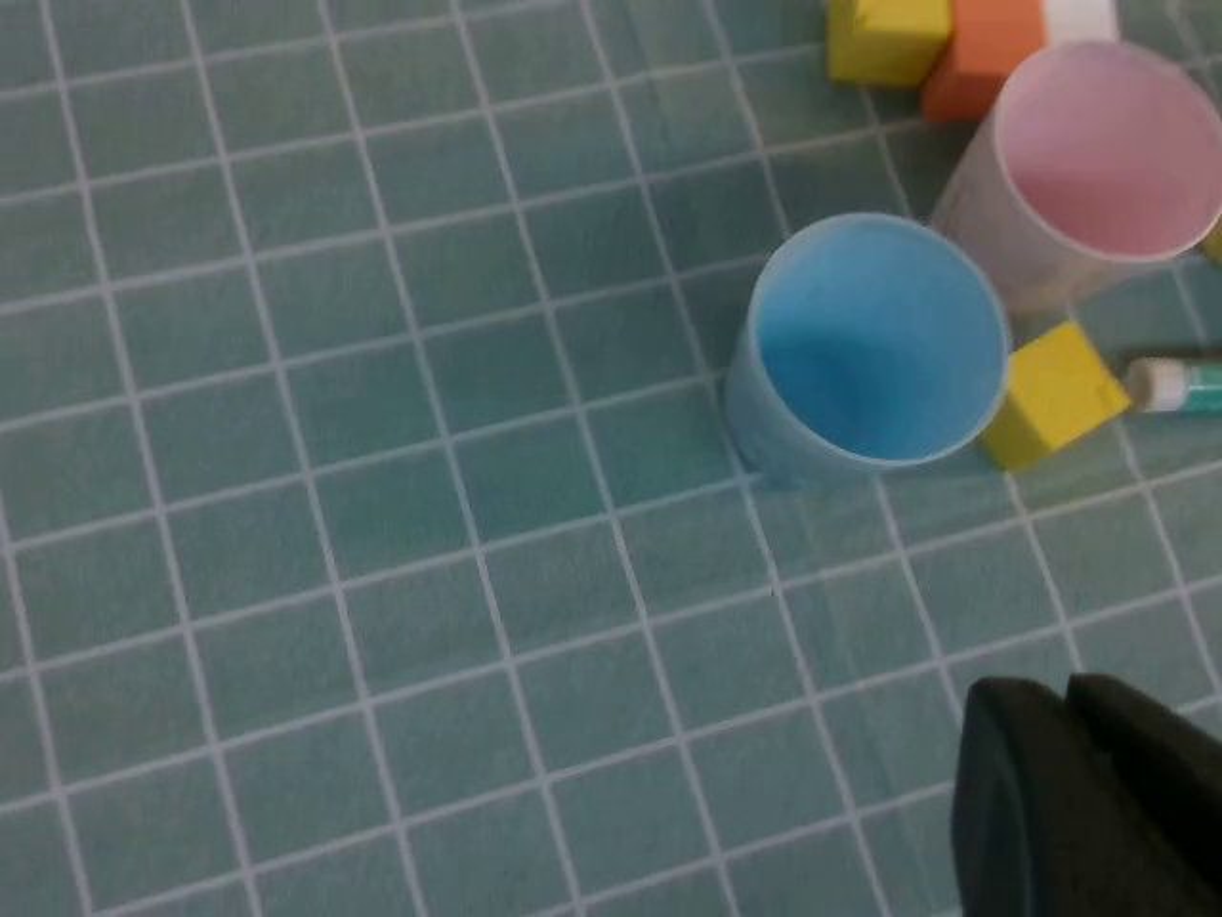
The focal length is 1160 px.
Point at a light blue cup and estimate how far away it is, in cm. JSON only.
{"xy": [873, 344], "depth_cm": 40.1}
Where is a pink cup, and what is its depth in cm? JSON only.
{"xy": [1096, 165], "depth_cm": 39.5}
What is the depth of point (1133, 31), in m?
0.478
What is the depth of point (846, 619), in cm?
40.0
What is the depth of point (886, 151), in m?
0.451
